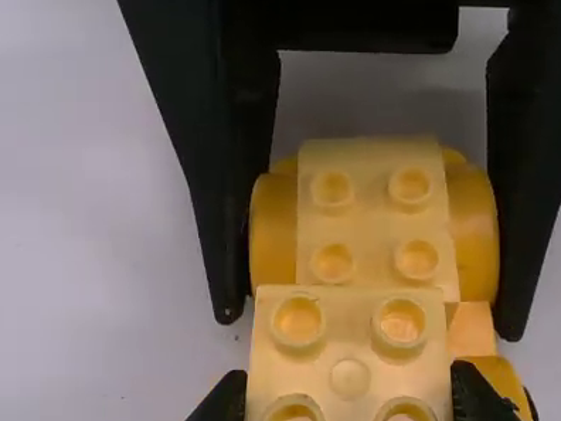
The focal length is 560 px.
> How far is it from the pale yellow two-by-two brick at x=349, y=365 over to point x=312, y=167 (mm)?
44 millimetres.
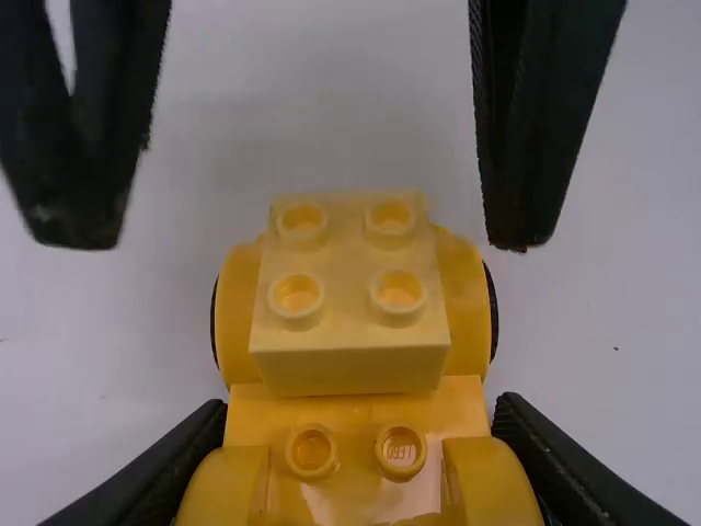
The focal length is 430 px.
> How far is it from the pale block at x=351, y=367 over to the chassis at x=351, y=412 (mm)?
11 millimetres.
